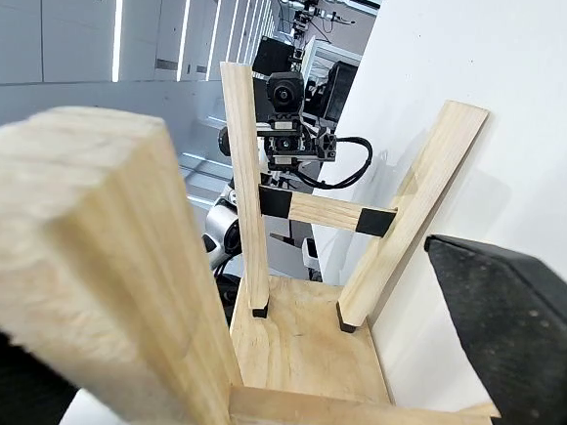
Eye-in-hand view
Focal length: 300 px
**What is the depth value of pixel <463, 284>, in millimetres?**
Around 75 mm

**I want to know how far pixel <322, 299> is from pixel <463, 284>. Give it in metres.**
Around 0.272 m

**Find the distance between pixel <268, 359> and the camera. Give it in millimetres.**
Around 254 mm

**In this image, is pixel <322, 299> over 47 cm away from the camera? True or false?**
False

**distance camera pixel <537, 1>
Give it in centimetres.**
Around 20.8 cm

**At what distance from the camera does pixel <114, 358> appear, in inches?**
Around 1.9 in

